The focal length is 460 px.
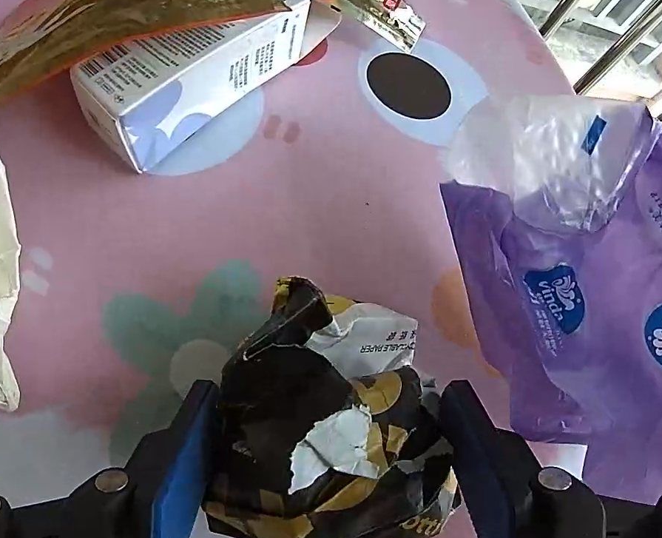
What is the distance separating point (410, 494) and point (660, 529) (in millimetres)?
56

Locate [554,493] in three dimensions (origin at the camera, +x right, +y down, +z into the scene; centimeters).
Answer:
(3.9, 3.9, 6.5)

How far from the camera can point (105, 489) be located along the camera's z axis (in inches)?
2.66

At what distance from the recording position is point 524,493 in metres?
0.068

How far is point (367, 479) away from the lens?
0.090 metres

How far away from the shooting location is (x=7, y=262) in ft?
0.372

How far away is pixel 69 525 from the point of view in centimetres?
5.6

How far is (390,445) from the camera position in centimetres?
9.5

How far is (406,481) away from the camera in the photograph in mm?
94

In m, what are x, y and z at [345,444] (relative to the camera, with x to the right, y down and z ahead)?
(0.003, 0.036, 0.090)

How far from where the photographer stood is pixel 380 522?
0.091 m

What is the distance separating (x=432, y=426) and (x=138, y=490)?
6.7cm

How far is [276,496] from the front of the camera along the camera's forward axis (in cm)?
8.6

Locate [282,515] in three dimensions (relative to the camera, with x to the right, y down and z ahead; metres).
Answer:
(-0.010, 0.052, 0.086)
